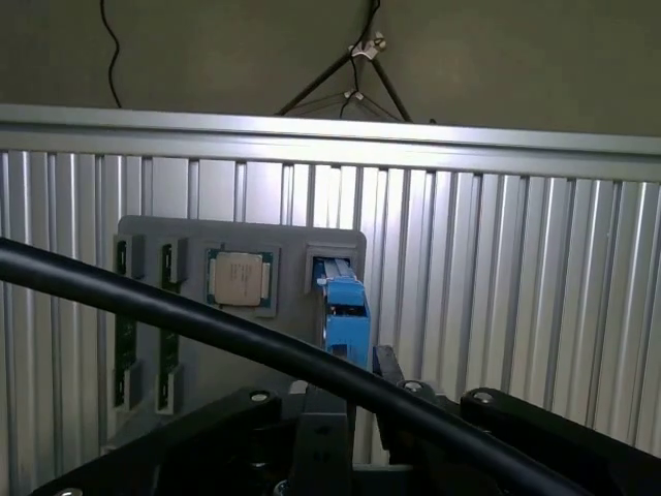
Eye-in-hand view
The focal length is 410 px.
From the camera, how far is point (547, 99)? Roughly is fine.
118 centimetres

Along the viewing direction, how far away is point (216, 179)? Roughly is fine.
34 centimetres

What's the distance to point (147, 154) from the camera position? Roughly is fine.
34 centimetres

